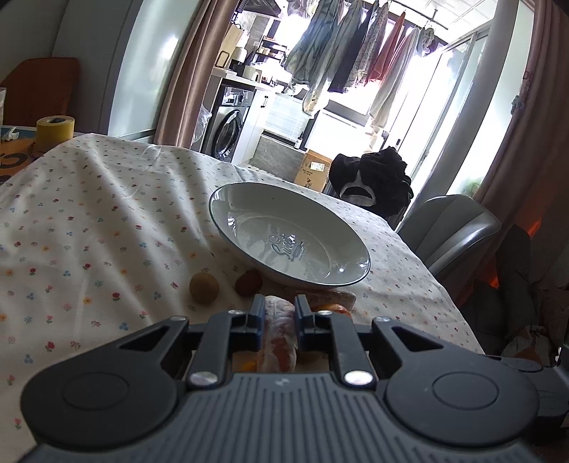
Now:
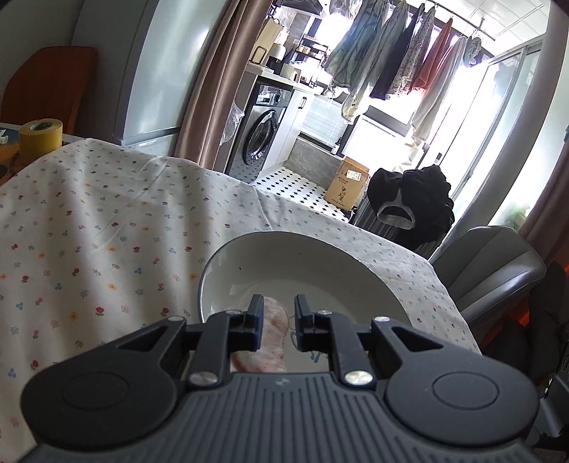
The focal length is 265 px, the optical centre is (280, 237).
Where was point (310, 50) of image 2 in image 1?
[270, 51]
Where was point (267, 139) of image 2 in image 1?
[233, 138]
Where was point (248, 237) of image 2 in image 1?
[235, 184]
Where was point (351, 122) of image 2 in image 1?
[312, 116]
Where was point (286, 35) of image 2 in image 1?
[246, 38]
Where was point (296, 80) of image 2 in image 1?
[257, 81]
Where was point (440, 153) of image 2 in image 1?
[399, 139]
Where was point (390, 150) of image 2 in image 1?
[351, 140]
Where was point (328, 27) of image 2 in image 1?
[286, 28]
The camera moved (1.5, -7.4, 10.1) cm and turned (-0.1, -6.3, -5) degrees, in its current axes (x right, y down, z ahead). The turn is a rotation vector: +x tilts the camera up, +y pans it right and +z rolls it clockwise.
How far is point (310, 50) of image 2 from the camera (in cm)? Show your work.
In image 1: (270, 51)
Lens distortion: too large to triangulate
Estimated depth ≈ 215.2 cm
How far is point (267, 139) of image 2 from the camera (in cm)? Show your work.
In image 1: (233, 138)
Lens distortion: too large to triangulate
Estimated depth ≈ 189.7 cm
